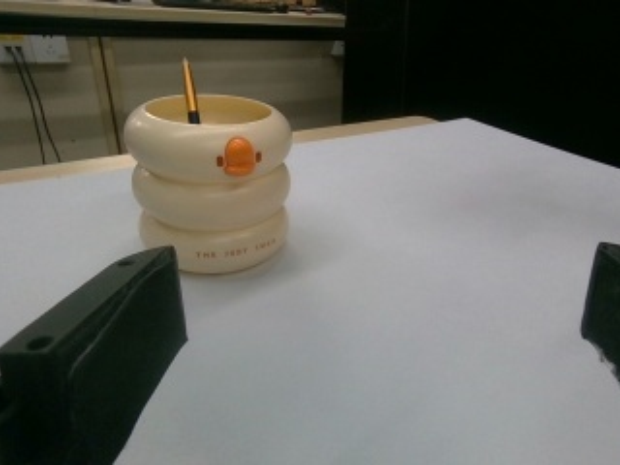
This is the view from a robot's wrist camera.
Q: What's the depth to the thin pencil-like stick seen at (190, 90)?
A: 291 mm
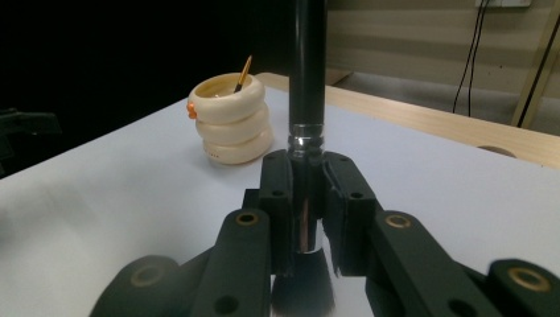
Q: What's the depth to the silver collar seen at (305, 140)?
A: 82 mm
